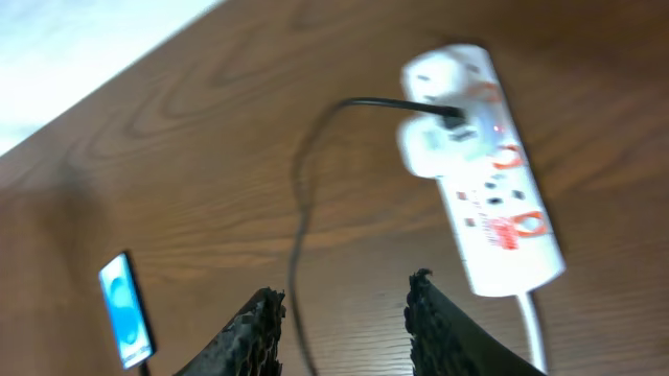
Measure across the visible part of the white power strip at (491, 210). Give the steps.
Actual size ≈ 6.8 cm
Opposite edges: (452, 225), (538, 193)
Size in the image = √((538 − 452)² + (225 − 193)²) = 92 px
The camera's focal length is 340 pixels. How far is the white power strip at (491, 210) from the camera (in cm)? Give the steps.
Distance = focal length × actual size ÷ size in the image = 340 × 6.8 ÷ 92 = 25.1 cm
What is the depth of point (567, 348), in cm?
25.5
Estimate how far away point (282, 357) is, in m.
0.375
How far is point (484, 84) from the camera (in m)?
0.273
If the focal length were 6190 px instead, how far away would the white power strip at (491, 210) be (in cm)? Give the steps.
Distance = focal length × actual size ÷ size in the image = 6190 × 6.8 ÷ 92 = 457.5 cm
